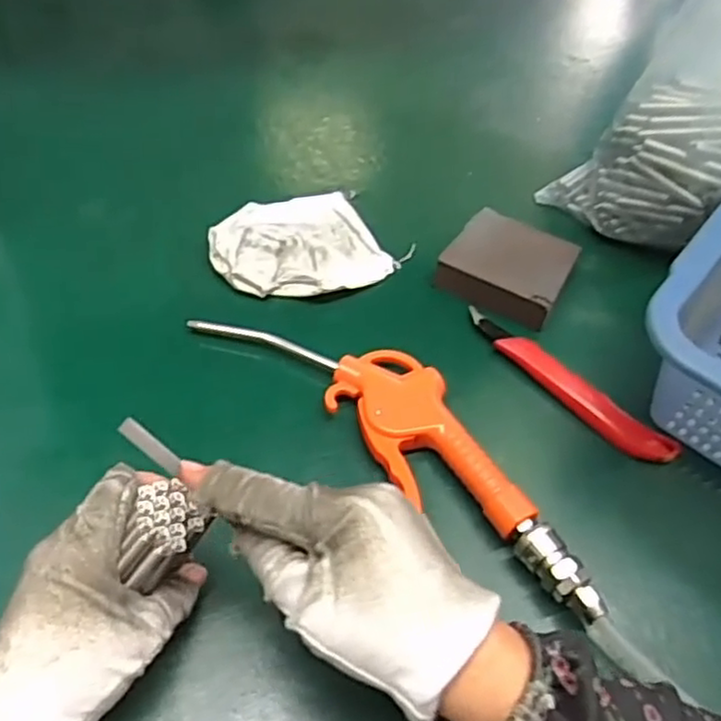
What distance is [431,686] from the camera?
245 millimetres

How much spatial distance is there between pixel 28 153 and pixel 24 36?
32.1 cm

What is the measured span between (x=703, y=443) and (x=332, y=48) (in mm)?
523

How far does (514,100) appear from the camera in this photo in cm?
64.7

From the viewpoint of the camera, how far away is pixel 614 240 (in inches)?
20.91

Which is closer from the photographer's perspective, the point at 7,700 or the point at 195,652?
the point at 7,700

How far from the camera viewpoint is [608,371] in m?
0.58

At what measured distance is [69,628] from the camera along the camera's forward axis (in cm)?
27.2

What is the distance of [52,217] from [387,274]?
24.6cm

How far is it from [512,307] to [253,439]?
0.636ft

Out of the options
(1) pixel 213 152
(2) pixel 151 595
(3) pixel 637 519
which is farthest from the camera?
(1) pixel 213 152

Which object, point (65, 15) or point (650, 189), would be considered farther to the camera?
point (65, 15)

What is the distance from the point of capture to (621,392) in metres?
0.58

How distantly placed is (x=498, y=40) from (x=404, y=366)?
464mm

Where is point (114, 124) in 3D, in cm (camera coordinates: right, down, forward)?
(-20.1, -19.2, 56.8)

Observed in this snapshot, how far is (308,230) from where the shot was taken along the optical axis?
20.02 inches

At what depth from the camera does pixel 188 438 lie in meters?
0.41

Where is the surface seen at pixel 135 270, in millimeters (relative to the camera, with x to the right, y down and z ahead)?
(-153, -61, 475)

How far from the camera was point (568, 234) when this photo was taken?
56.2 centimetres

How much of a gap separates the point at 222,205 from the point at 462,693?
0.38 meters

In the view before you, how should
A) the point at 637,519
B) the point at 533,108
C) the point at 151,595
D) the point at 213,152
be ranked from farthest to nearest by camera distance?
the point at 533,108 → the point at 213,152 → the point at 637,519 → the point at 151,595

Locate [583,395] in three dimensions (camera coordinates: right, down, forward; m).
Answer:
(0.138, 0.021, 0.430)

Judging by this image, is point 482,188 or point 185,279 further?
point 482,188
